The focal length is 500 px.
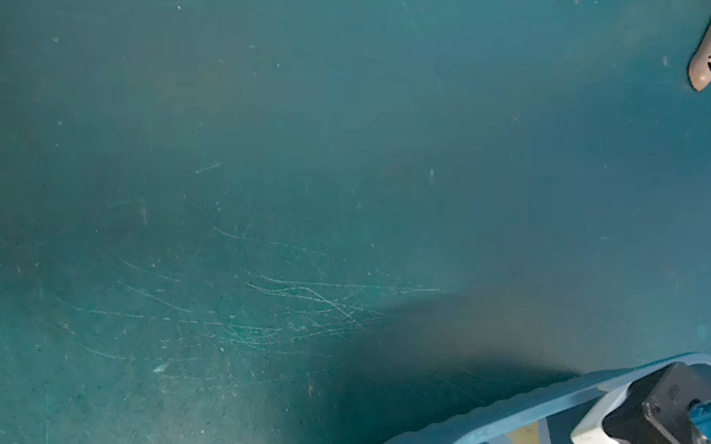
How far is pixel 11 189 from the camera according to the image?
0.176 meters

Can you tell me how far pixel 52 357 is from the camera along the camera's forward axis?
0.566 ft

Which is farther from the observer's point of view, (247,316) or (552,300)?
(552,300)

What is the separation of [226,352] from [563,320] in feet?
0.698

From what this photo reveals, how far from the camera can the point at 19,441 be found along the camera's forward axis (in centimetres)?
16.2

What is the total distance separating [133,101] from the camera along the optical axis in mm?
205

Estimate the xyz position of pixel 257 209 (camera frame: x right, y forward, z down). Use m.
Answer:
(-0.045, 0.225, -0.004)

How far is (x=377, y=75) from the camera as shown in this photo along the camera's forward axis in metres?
0.271

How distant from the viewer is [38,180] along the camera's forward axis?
182mm

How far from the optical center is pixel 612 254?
34.6 cm

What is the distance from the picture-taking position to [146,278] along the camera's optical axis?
0.640 feet

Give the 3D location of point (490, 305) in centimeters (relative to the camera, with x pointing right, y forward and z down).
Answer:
(7.6, 28.6, 4.6)

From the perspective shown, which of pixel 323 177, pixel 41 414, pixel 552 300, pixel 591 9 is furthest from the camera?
pixel 591 9

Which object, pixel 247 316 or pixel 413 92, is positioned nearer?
pixel 247 316

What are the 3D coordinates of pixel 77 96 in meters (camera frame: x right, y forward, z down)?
(-0.109, 0.195, -0.045)

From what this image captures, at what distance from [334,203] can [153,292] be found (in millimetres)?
94

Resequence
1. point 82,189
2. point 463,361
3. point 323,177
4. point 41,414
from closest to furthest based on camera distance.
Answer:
point 41,414, point 82,189, point 323,177, point 463,361

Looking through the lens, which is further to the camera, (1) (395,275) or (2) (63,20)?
(1) (395,275)

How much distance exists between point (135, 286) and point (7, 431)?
0.220 feet

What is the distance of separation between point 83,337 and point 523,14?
0.979 feet

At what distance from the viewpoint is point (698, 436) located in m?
0.191

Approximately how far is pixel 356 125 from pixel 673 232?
0.871 ft

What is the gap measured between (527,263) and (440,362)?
0.278 ft
